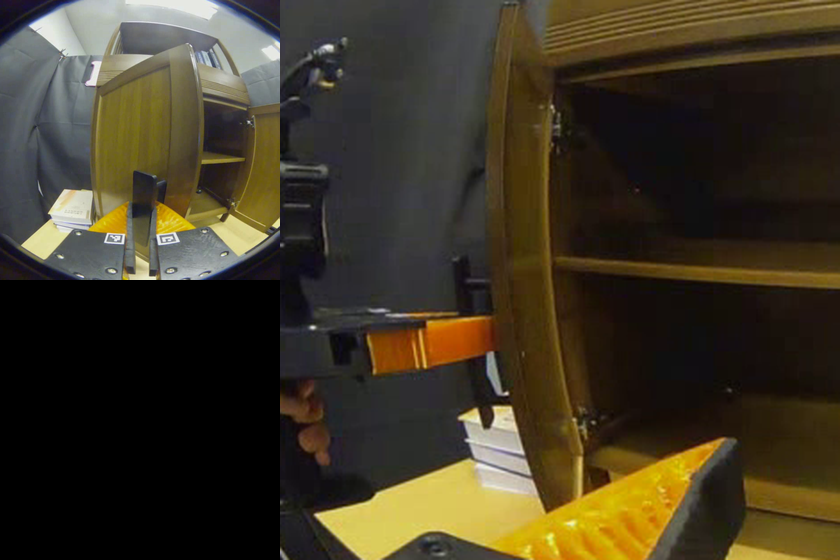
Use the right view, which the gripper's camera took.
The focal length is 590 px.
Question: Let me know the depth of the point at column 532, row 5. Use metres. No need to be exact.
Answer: 1.37 metres

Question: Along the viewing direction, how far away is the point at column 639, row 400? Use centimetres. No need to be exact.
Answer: 80 centimetres

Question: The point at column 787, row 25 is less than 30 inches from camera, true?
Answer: yep

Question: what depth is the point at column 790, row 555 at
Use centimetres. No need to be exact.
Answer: 58 centimetres

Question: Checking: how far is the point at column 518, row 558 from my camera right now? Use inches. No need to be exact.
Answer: 4 inches

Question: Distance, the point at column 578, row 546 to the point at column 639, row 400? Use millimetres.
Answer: 712 millimetres

